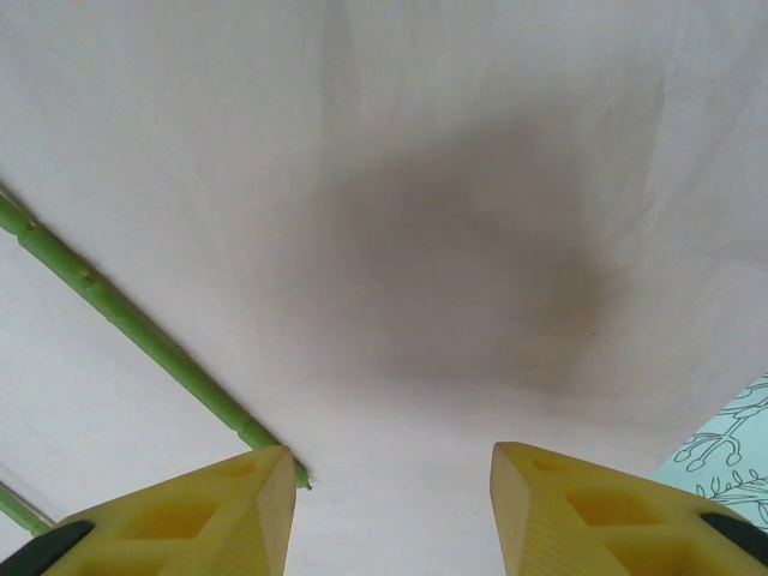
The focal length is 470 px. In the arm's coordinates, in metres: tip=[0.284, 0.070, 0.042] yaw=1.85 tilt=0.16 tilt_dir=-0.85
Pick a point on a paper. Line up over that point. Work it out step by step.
Paper: at (721, 465)
Going straight down, the gripper lands at: (409, 364)
Error right in the picture ≈ 0.086 m
Error up in the picture ≈ -0.029 m
Picture right, in the arm's axes = (cos(yaw), sin(yaw)) = (cos(1.85), sin(1.85)) = (-0.276, 0.961)
Picture up, in the arm's axes = (-sin(yaw), cos(yaw)) = (-0.961, -0.276)
Move = error right × picture right + error up × picture up = 0.086 × (-0.276, 0.961) + (-0.029) × (-0.961, -0.276) = (0.004, 0.091) m
New position = tip + move = (0.284, 0.070) + (0.004, 0.091) = (0.288, 0.161) m
Length of the move = √(0.004² + 0.091²) = 0.091 m
Lined up before the move (within 0.02 m)? 0.091 ≥ 0.02, so no
